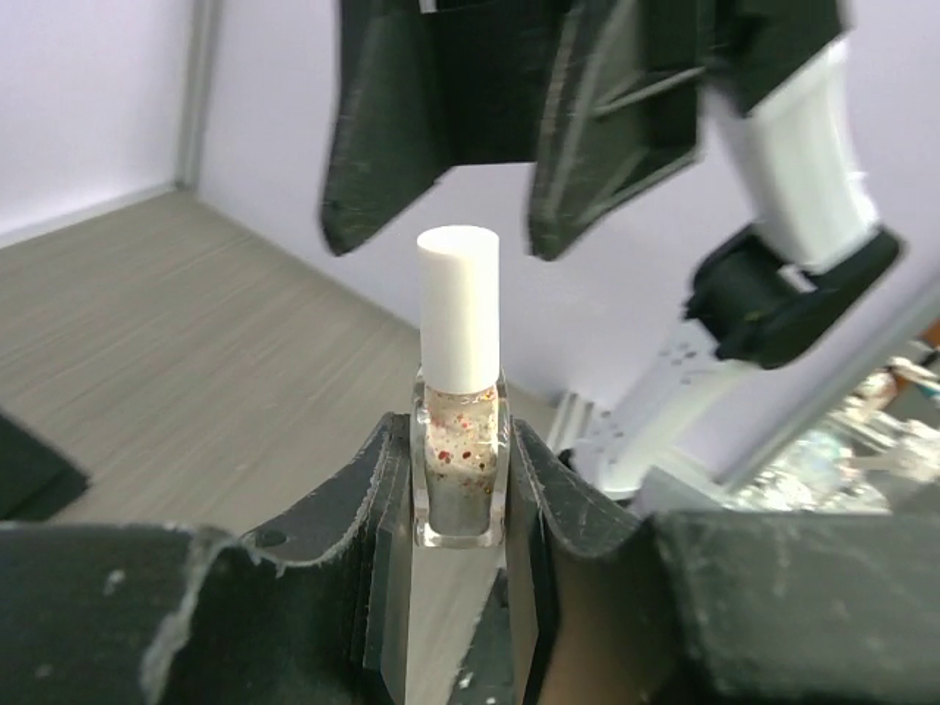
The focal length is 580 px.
need width of the white cap
Report lengths in cm. 1.5
How long is the white cap, measured along its longest visible side? Report lengths in cm. 3.3
The white cap — depth? Report lengths in cm. 10.1
